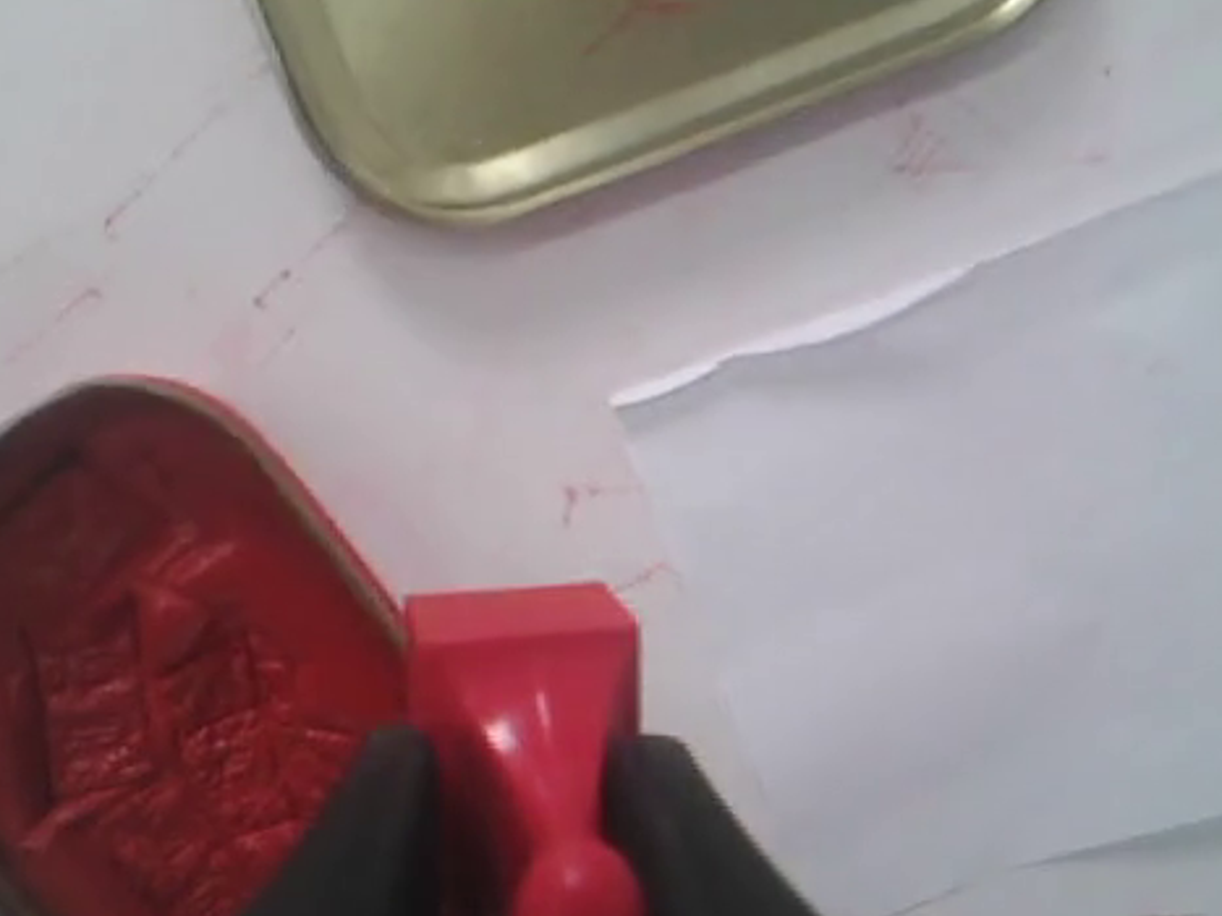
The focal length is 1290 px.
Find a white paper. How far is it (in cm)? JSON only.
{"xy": [1013, 545], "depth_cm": 23.8}
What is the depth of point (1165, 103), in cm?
22.7
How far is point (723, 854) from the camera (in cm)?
10.0
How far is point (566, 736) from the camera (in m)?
0.110
